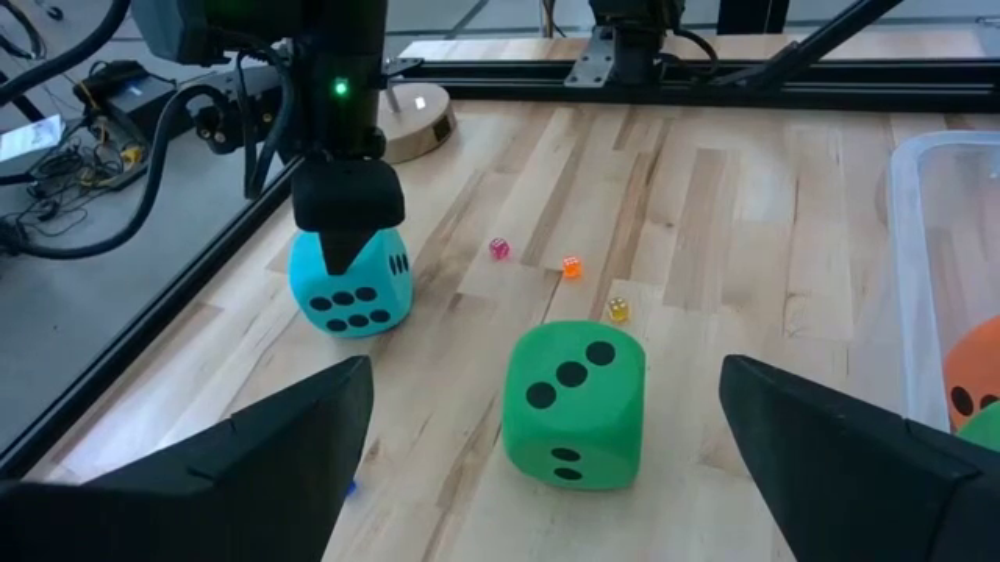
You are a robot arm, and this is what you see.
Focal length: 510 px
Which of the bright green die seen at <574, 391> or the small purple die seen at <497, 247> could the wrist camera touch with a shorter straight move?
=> The bright green die.
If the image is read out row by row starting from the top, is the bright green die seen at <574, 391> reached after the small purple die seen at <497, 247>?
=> Yes.
